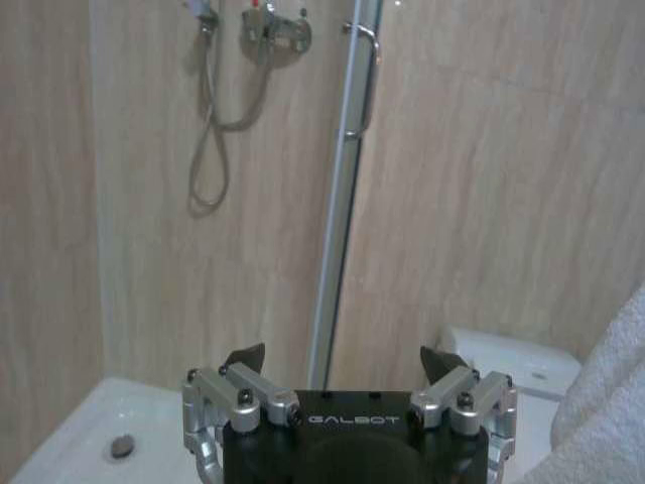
Relative to the camera, the spot at (559,86) sits at a depth of 102.2 cm.
The estimated depth of the spot at (438,363) from the camera is 17.8 cm.
The range from the camera to the spot at (379,356) is 122.9 cm.
Of the spot at (279,100) and the spot at (341,464), the more distant from the viewpoint is the spot at (279,100).
From where the picture was taken, the spot at (513,177) is about 109.2 cm away.
In camera coordinates, the spot at (106,117) has a depth of 109.1 cm.
